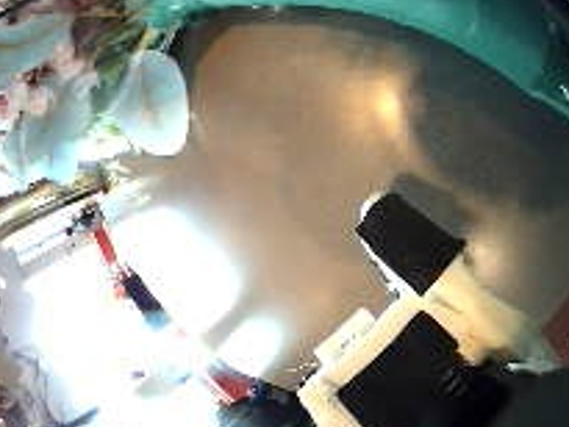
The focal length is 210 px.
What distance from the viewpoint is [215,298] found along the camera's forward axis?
0.223 meters

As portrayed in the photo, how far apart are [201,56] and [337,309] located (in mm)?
178

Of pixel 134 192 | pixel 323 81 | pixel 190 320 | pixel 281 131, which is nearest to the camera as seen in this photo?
pixel 323 81

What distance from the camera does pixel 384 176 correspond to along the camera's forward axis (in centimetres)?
8.0

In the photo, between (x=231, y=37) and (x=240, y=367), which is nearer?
(x=231, y=37)

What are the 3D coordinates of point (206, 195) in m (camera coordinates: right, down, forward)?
(-0.059, -0.014, 0.153)

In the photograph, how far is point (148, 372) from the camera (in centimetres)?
37.6

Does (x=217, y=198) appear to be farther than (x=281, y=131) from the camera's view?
Yes

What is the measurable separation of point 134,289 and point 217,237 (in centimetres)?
124.1

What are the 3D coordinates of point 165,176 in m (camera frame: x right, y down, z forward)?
(-0.114, -0.037, 0.180)

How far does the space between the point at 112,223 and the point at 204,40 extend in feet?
1.878

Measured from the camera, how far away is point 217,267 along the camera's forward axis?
7.40 inches

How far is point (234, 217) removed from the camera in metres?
0.144

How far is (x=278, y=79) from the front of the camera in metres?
0.087

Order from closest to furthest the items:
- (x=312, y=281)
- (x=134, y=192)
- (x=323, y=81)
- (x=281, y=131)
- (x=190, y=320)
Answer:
(x=323, y=81)
(x=281, y=131)
(x=312, y=281)
(x=134, y=192)
(x=190, y=320)

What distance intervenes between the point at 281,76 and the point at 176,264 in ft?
0.852

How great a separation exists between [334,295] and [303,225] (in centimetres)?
4.7

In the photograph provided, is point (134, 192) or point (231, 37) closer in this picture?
point (231, 37)

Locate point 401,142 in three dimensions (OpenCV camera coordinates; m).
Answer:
(0.044, -0.027, 0.071)

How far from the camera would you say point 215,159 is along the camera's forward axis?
132 mm

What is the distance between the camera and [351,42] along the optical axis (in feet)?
0.212

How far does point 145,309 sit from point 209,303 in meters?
1.076

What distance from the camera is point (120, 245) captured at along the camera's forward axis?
491 millimetres
